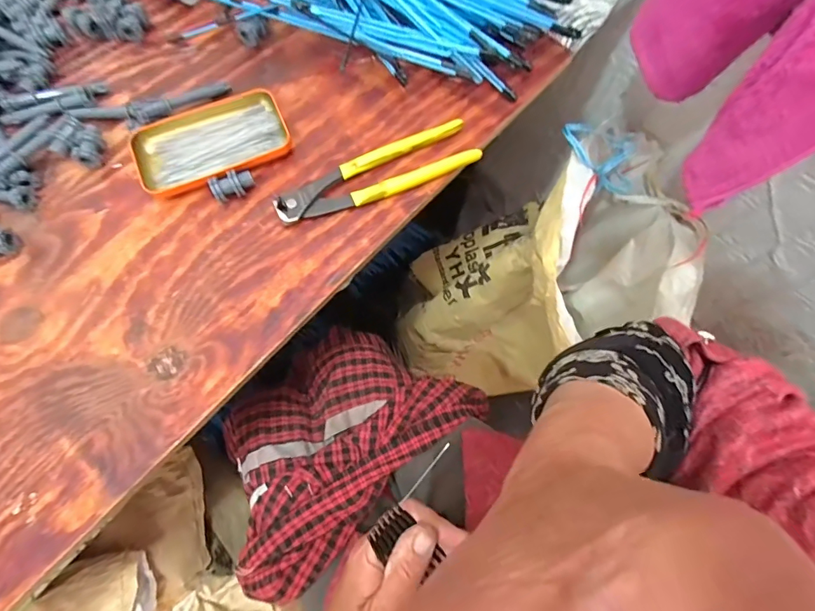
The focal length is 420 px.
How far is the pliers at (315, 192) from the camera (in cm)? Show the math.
Opposite edges: (283, 224), (474, 148)
Real size across the view: about 19.8 cm
Apparent size = sqrt((474 - 283)^2 + (224 - 148)^2) = 206 px
Distance = focal length * real size / apparent size = 420 * 19.8 / 206 = 40.4 cm
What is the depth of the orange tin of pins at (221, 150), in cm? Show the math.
Opposite edges: (136, 170), (283, 117)
Real size across the view: about 15.3 cm
Apparent size = sqrt((283 - 136)^2 + (170 - 117)^2) = 156 px
Distance = focal length * real size / apparent size = 420 * 15.3 / 156 = 41.2 cm
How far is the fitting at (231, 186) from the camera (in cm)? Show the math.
Opposite edges: (212, 194), (253, 177)
Real size across the view: about 4.2 cm
Apparent size = sqrt((253 - 212)^2 + (194 - 177)^2) = 44 px
Distance = focal length * real size / apparent size = 420 * 4.2 / 44 = 40.1 cm
